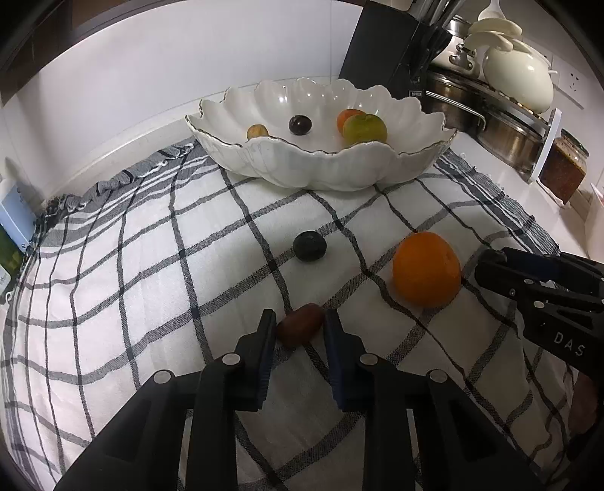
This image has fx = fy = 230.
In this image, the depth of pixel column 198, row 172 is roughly 24 cm.
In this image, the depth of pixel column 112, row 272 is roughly 15 cm.
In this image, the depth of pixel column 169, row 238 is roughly 17 cm.
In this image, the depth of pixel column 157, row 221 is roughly 19 cm.
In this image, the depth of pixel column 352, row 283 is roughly 14 cm.
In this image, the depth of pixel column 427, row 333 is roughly 12 cm.
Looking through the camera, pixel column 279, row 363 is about 11 cm away.
